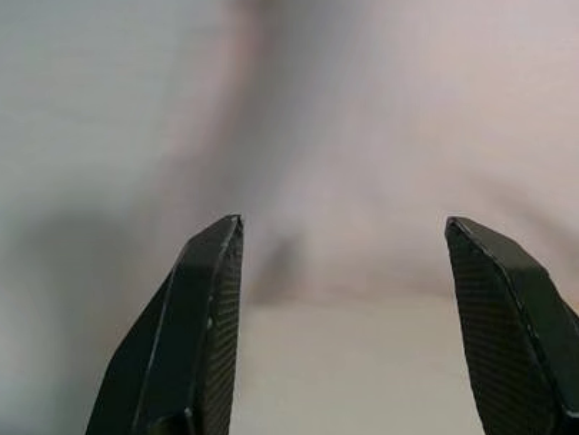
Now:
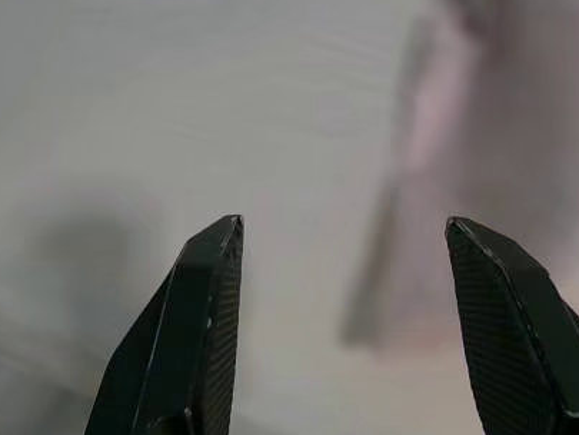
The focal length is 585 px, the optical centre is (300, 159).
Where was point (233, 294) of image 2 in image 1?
on the gripper
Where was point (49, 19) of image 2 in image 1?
out of view
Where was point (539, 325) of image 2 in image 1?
on the gripper
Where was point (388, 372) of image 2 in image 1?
hidden
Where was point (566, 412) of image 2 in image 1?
on the gripper
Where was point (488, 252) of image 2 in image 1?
on the gripper
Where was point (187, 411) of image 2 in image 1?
on the gripper
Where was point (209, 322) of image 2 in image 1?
on the gripper
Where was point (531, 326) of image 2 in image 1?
on the gripper
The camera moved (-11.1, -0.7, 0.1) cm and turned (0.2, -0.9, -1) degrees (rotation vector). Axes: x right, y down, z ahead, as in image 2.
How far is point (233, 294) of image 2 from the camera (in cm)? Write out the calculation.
Match in image 1: it moves with the camera, so can't triangulate
Depth: about 10.0 cm
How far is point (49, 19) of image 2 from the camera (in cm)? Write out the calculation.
Match in image 1: out of view, so can't triangulate
Depth: about 44.7 cm
